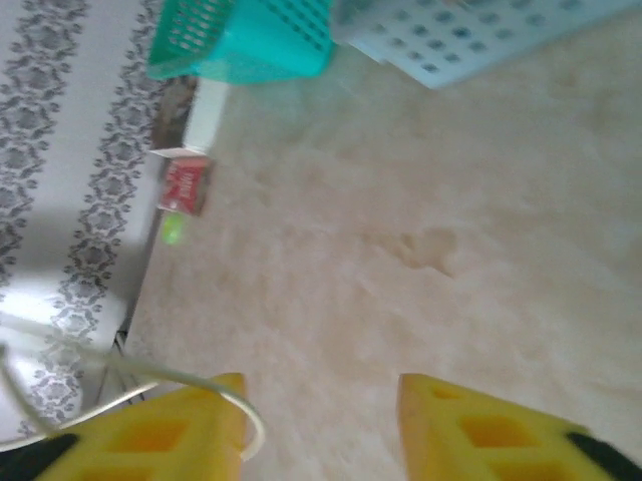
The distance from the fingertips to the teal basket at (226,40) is 10.4 inches.
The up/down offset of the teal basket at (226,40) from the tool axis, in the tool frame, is 3.2 inches up.
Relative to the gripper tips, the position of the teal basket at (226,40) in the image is higher.
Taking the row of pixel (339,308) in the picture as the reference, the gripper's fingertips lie below it.
